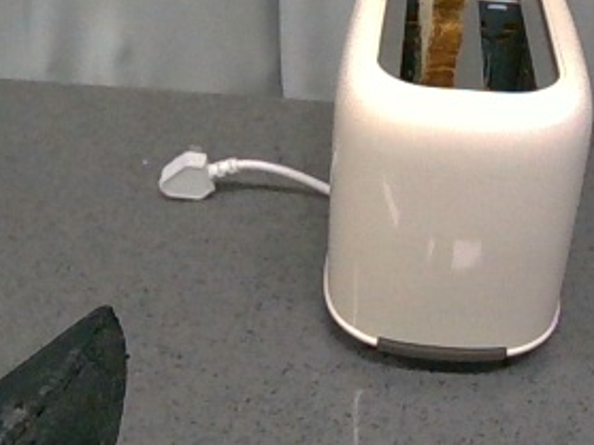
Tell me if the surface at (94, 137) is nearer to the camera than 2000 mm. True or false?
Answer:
true
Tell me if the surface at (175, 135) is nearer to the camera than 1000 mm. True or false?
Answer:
true
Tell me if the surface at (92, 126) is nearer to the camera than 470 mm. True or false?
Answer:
false
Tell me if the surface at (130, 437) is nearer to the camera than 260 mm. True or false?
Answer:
false
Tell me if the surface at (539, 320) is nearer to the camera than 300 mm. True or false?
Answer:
false
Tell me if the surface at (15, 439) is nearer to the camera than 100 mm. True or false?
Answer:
true
